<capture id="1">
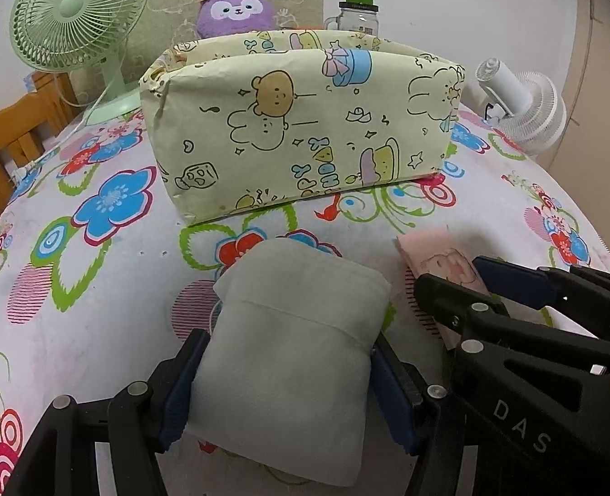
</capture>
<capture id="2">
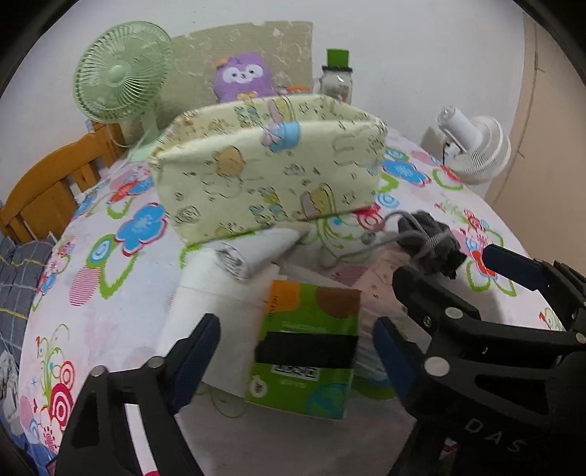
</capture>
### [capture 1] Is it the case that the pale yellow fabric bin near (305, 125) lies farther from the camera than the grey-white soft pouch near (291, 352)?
Yes

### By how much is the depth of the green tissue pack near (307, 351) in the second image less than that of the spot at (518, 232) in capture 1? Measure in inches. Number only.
2.8

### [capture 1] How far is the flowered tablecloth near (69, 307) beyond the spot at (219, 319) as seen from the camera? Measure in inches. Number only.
1.1

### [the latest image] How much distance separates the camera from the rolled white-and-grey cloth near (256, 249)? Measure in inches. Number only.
5.4

